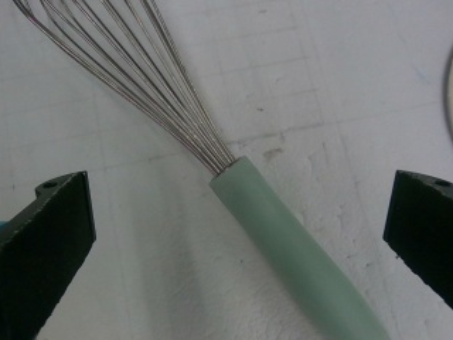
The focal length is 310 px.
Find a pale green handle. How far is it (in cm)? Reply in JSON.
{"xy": [327, 296], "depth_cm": 13.5}
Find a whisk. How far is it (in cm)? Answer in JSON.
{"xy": [112, 34], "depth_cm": 17.2}
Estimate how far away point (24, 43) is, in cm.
17.0
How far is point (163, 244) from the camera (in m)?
0.154
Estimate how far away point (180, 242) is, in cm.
15.4
